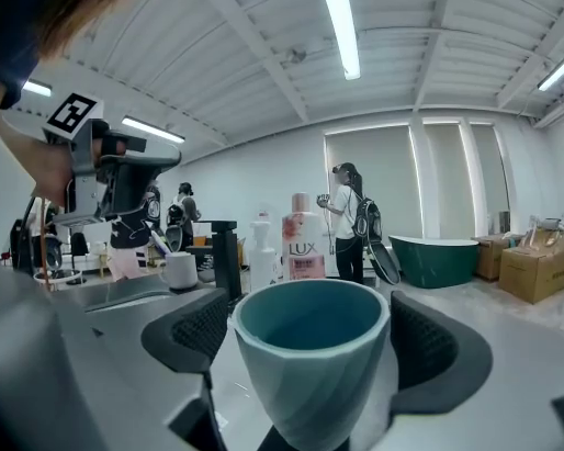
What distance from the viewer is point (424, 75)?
1.32 meters

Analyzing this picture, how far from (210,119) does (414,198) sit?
4.50 meters

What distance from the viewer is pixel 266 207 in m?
3.79

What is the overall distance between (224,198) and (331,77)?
12.099ft

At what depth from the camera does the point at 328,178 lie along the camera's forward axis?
3208 millimetres

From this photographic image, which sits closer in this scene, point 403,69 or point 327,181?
point 403,69

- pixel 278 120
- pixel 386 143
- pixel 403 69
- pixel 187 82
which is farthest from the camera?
pixel 278 120

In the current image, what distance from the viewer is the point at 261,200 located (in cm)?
382.7

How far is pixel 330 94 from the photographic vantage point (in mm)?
2377

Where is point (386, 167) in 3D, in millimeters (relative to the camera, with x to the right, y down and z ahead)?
(2025, -1106, 2707)

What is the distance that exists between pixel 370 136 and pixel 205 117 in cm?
352.2

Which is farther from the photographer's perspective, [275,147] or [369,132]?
[275,147]

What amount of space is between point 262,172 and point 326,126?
5.858 feet

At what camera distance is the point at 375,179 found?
2825 millimetres

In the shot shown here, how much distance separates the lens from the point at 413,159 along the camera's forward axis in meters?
2.46

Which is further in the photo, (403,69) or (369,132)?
(369,132)

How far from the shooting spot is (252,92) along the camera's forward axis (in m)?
2.37

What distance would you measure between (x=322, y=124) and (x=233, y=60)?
2161 millimetres

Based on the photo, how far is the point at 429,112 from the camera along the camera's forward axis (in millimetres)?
2076

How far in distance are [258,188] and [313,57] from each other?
283.2 cm

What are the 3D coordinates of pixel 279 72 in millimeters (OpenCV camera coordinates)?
(-99, -2157, 1807)

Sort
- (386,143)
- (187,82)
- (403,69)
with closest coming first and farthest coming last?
(403,69), (187,82), (386,143)

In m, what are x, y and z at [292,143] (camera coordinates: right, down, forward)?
(0.207, -1.837, 3.426)
